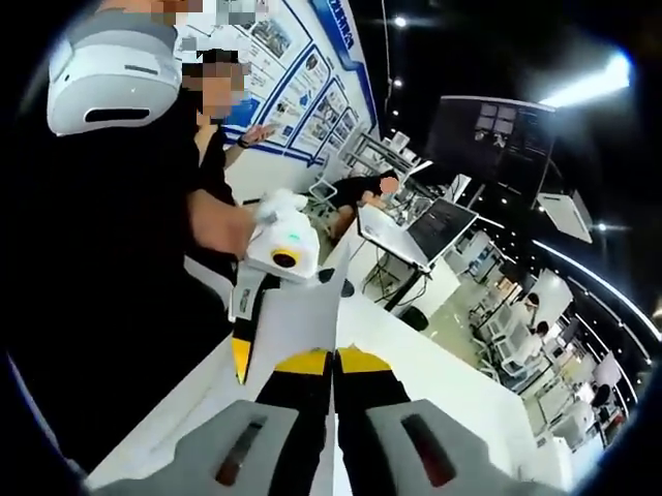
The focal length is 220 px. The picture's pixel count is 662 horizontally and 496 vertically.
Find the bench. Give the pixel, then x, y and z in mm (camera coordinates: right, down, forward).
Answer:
[434, 377], at (256, 315, 431)

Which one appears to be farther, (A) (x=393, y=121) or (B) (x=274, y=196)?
(A) (x=393, y=121)

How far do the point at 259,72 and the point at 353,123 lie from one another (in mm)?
2822

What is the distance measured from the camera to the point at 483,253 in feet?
14.364

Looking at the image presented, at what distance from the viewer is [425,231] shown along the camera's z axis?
765 mm

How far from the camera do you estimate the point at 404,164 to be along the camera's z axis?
435.0cm

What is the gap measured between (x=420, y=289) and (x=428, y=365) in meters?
1.495

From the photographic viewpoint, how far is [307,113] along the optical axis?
213.0cm

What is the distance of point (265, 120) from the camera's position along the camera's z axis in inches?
64.29

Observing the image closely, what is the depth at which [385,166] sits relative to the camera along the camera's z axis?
15.742ft

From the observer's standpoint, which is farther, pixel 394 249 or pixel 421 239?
pixel 421 239

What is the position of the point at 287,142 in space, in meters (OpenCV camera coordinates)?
(-0.512, -1.247, 2.224)

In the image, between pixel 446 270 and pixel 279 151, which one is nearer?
pixel 446 270

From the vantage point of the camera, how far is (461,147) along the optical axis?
0.643 meters

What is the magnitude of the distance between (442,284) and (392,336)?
1.546 meters

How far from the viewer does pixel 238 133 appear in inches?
57.65

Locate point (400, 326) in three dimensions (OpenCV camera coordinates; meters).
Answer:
(0.191, 0.208, 0.560)

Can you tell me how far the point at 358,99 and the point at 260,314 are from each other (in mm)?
3784
